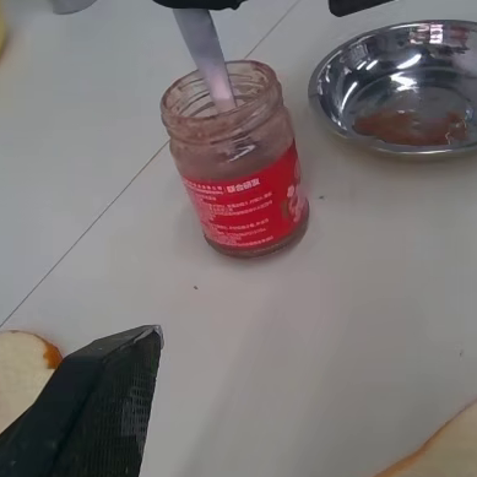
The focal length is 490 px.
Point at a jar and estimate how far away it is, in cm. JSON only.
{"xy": [234, 156], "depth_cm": 19.9}
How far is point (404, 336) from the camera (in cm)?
21.1
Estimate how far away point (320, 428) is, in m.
0.19
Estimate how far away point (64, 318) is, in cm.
24.7
